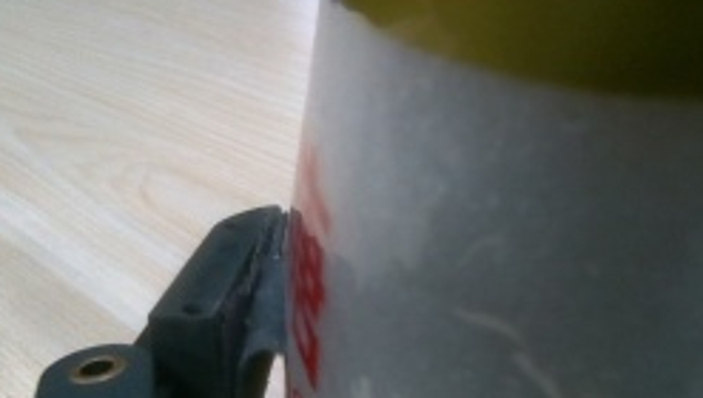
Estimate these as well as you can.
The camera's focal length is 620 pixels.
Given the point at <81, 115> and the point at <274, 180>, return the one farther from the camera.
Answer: the point at <81, 115>
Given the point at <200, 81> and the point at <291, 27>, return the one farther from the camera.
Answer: the point at <291, 27>
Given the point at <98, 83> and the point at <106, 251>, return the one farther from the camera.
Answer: the point at <98, 83>
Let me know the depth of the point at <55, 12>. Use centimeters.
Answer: 50.9 centimetres
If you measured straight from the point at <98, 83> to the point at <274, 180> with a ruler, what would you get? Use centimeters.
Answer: 16.4 centimetres
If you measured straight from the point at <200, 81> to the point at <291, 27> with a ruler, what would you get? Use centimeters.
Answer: 13.2 centimetres
